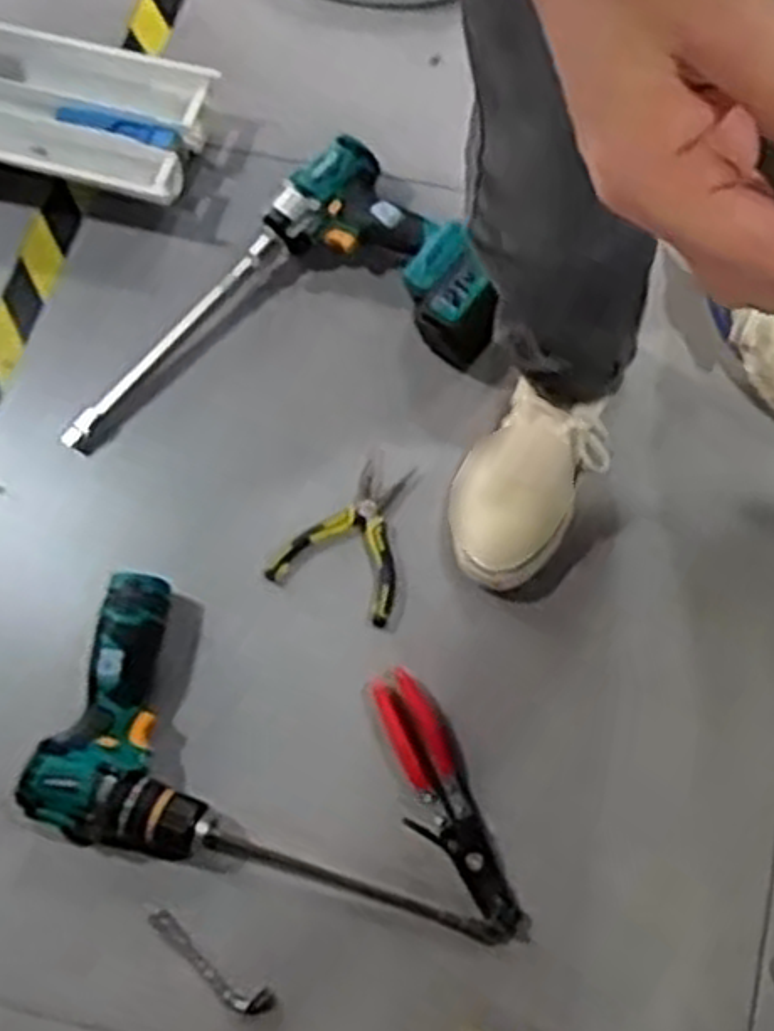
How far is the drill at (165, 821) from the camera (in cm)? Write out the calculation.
Edges: (46, 737), (524, 921)
Physical span across the line of sight ≈ 39.8 cm
Apparent span = √((524 - 46)² + (921 - 737)²) = 512 px
Focal length ≈ 1150 px
Distance = focal length × physical span / apparent span = 1150 × 39.8 / 512 = 89.4 cm
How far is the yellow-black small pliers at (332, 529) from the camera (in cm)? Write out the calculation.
Edges: (263, 577), (411, 475)
Physical span across the line of sight ≈ 15.8 cm
Apparent span = √((411 - 263)² + (577 - 475)²) = 180 px
Distance = focal length × physical span / apparent span = 1150 × 15.8 / 180 = 100.9 cm
